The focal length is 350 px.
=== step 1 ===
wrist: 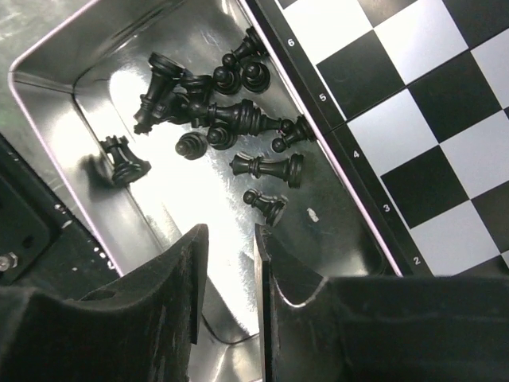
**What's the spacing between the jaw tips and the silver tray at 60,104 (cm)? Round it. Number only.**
12

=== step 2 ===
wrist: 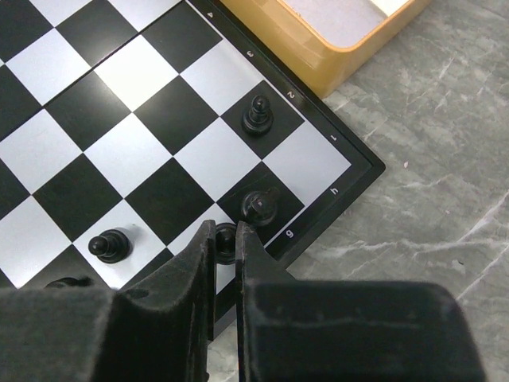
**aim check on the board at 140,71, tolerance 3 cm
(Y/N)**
N.

